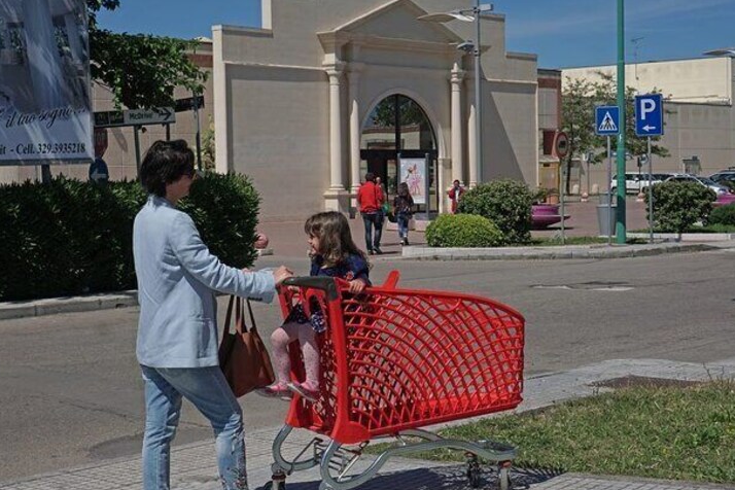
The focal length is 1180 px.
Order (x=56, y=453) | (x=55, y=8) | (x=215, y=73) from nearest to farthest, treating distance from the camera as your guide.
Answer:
(x=56, y=453) → (x=55, y=8) → (x=215, y=73)

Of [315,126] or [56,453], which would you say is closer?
[56,453]

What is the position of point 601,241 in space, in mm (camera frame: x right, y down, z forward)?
(5749, -89, 29114)

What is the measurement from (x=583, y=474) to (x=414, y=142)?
4379cm

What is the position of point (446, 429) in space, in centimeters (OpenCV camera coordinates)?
(53, 125, 802)

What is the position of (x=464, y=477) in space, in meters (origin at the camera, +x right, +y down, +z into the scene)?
(0.55, 1.32, 6.74)

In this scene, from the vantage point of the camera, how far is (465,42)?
45.5 m

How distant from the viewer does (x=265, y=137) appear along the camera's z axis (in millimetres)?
43442

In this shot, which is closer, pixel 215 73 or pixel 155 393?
pixel 155 393

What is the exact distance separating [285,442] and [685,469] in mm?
2610

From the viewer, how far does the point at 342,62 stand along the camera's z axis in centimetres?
4593

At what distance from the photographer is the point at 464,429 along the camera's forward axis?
795 cm

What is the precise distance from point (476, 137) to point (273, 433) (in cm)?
4313

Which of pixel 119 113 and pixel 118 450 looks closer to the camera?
pixel 118 450

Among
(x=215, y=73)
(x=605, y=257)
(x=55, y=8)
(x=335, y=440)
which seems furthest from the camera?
(x=215, y=73)

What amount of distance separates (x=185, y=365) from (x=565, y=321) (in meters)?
9.71

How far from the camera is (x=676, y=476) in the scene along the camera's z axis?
6604 millimetres

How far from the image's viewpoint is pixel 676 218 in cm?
3073

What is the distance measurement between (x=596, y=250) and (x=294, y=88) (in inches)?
833

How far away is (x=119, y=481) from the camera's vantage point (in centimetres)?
711

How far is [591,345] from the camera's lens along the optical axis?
12.7 meters

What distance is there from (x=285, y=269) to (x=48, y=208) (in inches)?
484

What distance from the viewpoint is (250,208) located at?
20398 mm
